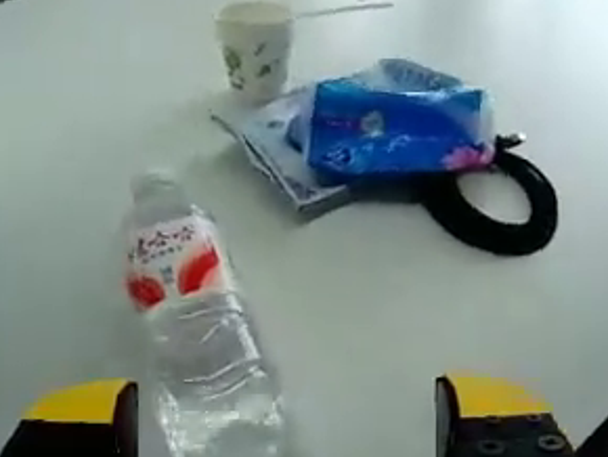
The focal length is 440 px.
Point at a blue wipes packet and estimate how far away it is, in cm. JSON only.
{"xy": [401, 118], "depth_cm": 31.7}
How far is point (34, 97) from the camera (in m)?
0.44
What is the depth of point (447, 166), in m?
0.28
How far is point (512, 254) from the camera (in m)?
0.26
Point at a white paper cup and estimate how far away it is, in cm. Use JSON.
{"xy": [252, 26], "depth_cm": 34.5}
